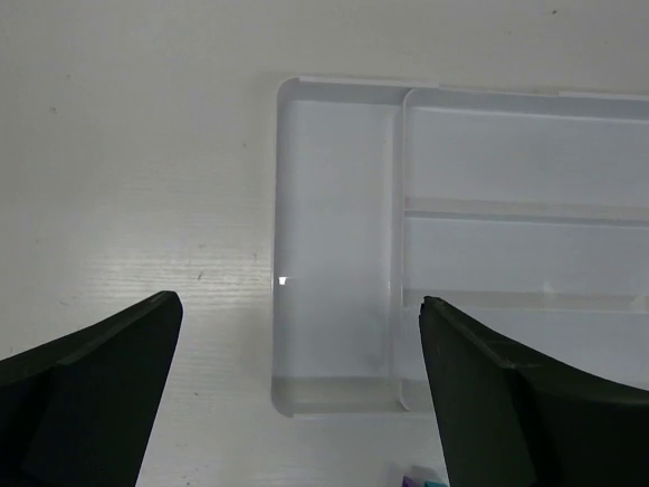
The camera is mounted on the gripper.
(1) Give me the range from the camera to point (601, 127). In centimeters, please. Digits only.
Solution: 41.2
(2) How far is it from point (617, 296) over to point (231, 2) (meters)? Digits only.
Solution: 0.437
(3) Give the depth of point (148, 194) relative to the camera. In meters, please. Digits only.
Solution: 0.375
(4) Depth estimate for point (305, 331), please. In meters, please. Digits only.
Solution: 0.373
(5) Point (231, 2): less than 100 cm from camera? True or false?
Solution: True
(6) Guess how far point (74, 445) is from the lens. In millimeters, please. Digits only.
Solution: 85
